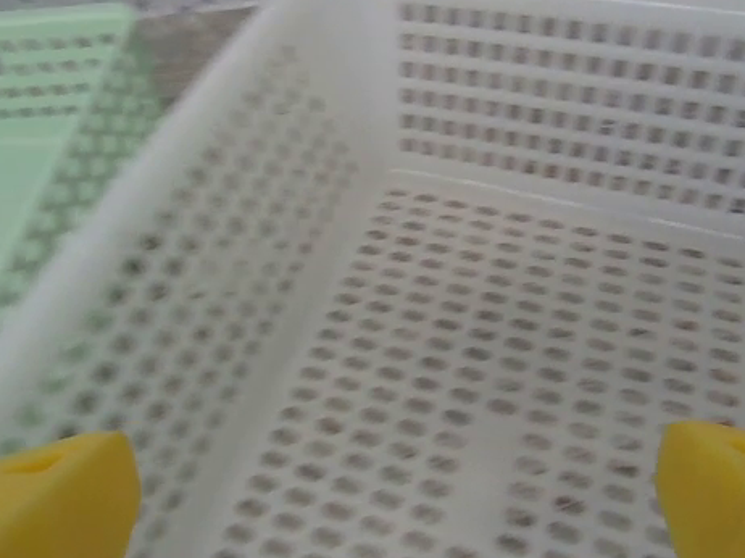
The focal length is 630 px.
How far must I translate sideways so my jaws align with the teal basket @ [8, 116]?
left 9.0 inches

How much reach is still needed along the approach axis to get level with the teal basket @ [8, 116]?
11.7 inches

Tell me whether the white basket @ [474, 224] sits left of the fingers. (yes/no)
no

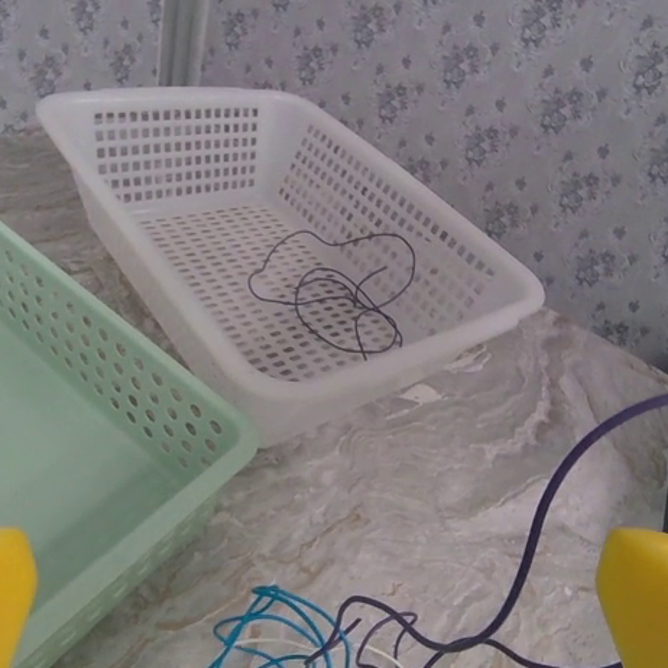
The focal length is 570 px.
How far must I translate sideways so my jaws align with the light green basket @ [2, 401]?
left 7.6 inches

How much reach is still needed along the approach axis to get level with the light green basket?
9.1 inches

